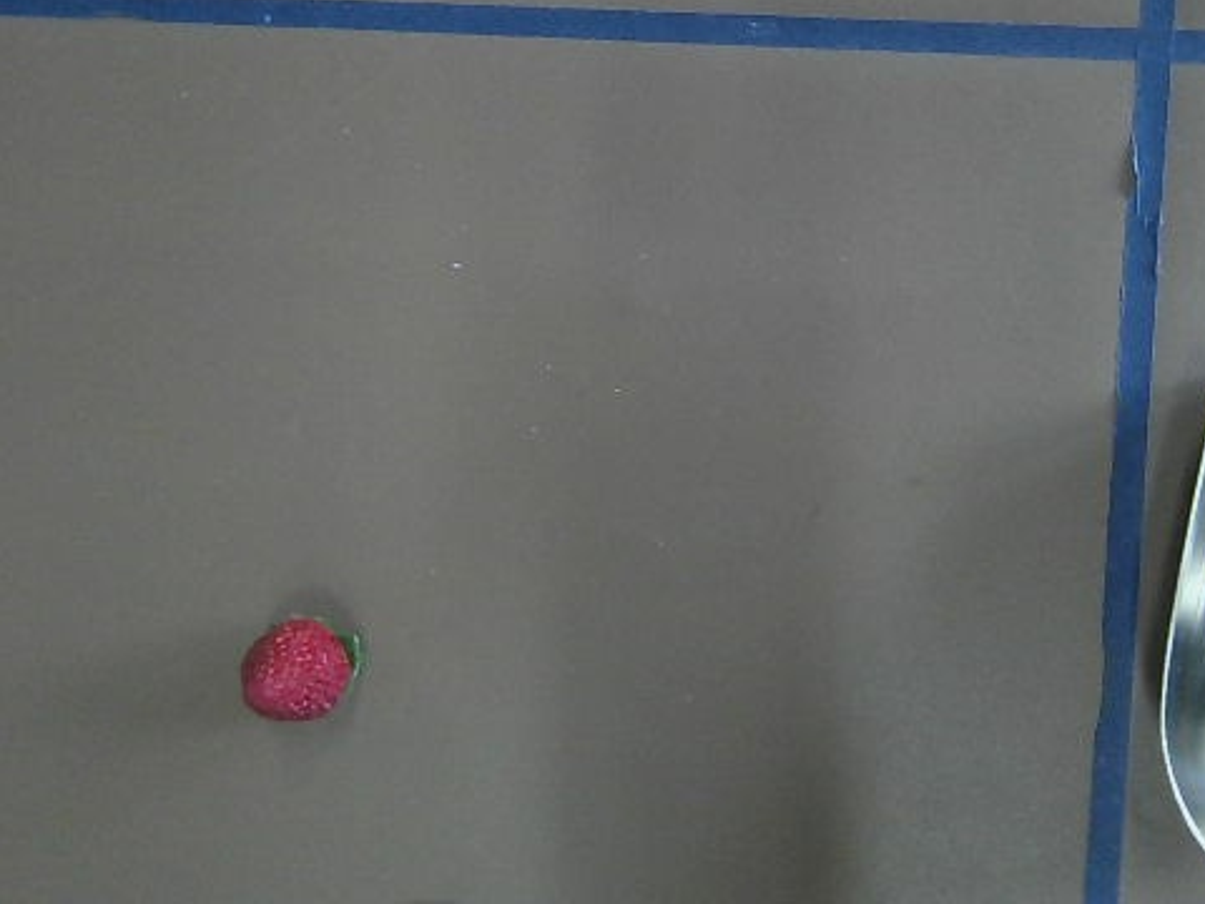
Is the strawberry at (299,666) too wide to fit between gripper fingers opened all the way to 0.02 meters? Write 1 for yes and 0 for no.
1
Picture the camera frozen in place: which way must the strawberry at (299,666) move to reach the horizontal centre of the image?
right
